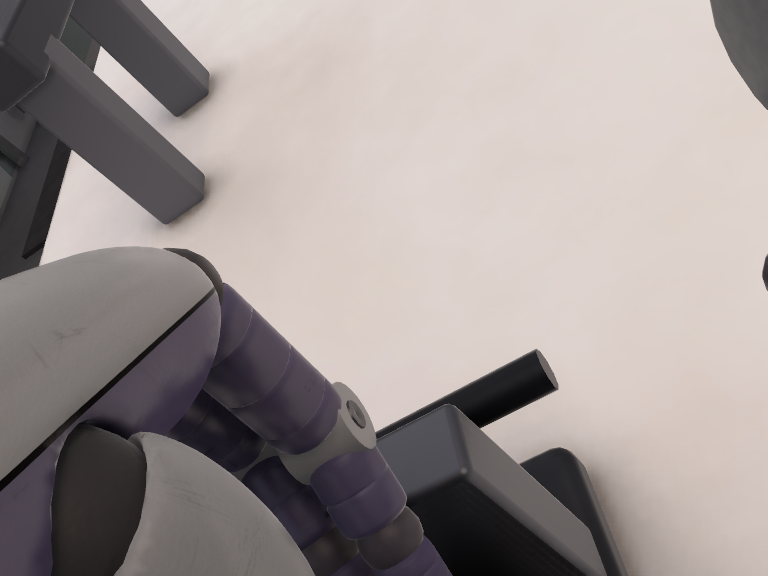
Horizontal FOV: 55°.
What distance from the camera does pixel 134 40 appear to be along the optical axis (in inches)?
29.30

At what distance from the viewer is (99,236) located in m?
0.751

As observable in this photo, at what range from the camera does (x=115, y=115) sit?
0.598 meters

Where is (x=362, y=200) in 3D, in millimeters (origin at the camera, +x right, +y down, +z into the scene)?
(-15, -62, 524)

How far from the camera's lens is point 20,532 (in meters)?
0.066

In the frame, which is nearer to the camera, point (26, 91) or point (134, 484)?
point (134, 484)

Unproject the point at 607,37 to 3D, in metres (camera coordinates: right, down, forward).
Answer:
(0.143, -0.160, 0.472)

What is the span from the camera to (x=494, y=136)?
18.91 inches

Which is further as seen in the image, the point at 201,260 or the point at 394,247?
the point at 394,247

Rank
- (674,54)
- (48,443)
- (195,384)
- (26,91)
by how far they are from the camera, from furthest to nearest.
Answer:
(26,91) → (674,54) → (195,384) → (48,443)

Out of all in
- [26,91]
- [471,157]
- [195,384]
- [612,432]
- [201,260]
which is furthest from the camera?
[26,91]

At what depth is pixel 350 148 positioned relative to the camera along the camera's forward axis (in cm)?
57.3

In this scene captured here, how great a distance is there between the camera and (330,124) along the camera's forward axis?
612 millimetres

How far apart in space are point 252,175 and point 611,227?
1.154ft

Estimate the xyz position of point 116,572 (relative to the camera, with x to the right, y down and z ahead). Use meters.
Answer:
(-0.027, 0.028, 0.074)

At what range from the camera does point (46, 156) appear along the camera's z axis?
140.57 inches

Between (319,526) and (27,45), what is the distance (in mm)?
498

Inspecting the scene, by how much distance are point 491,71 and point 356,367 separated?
239 mm

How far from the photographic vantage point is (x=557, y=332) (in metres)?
0.365

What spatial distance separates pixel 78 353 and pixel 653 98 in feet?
1.310

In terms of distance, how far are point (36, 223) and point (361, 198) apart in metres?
2.909

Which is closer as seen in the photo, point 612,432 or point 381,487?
point 381,487

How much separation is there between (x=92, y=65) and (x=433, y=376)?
4.096 m
